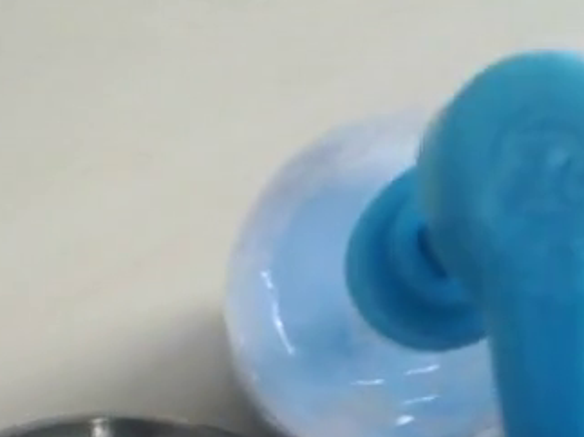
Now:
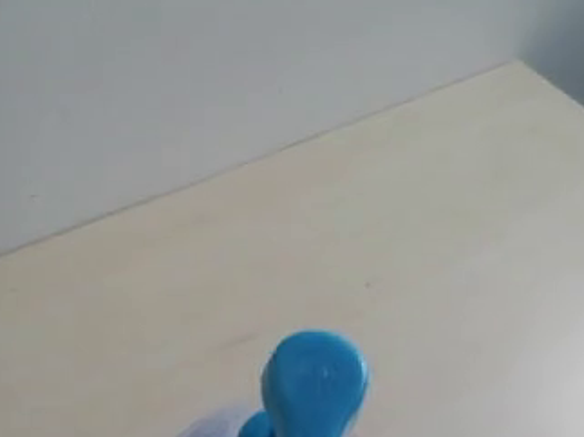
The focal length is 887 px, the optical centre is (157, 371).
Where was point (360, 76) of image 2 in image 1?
out of view
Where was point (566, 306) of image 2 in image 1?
out of view
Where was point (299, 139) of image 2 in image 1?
out of view
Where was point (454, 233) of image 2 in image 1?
out of view
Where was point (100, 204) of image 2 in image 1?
out of view
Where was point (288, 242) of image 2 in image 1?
out of view
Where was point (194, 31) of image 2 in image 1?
out of view
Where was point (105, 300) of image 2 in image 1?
out of view
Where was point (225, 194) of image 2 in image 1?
out of view
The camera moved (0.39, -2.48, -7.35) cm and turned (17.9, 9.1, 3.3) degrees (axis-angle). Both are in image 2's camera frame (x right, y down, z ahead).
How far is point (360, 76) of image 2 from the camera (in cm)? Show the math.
Match in image 1: out of view, so can't triangulate
Estimated depth ≈ 68.8 cm
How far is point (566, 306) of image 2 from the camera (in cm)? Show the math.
Match in image 1: out of view, so can't triangulate
Estimated depth ≈ 66.1 cm
